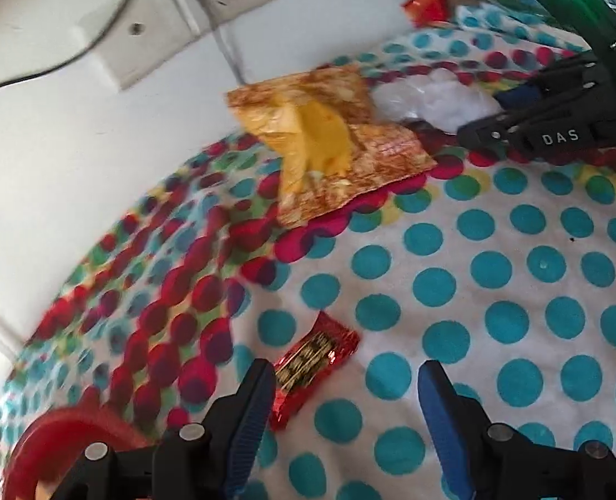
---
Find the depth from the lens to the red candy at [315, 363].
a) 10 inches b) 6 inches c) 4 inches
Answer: b
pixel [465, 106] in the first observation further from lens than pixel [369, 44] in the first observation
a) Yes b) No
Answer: b
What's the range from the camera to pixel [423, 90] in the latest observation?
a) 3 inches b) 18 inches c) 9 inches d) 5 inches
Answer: c
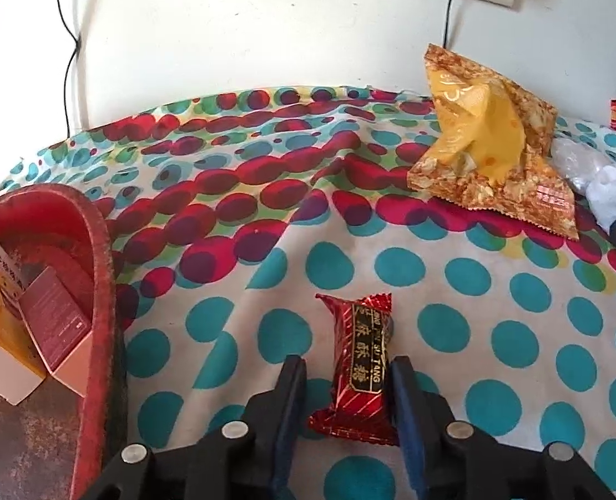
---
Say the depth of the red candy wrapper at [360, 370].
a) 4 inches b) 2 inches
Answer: a
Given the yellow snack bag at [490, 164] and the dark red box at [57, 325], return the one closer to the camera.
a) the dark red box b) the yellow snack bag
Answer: a
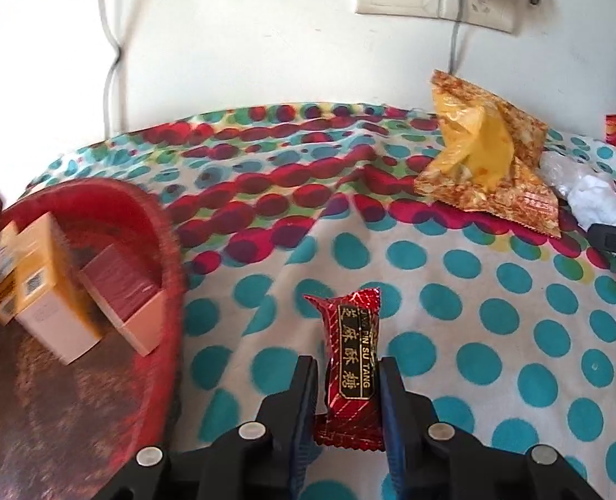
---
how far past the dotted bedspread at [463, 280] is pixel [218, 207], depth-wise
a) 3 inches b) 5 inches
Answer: a
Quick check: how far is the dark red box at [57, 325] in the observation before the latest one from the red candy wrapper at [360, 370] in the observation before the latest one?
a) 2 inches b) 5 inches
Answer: b
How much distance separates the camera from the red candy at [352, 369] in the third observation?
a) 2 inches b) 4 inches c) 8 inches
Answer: b
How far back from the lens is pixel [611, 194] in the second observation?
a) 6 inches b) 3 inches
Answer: a
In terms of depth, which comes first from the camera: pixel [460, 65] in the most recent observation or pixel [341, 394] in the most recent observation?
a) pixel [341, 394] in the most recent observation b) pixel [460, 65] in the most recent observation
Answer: a
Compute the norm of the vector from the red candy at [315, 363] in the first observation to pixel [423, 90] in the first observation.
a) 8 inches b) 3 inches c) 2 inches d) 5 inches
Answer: a
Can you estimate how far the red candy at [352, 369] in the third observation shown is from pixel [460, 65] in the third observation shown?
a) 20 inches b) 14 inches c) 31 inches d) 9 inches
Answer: b
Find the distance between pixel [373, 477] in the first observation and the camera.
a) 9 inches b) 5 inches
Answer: b
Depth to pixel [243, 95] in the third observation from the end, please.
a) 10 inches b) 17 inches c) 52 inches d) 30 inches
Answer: a
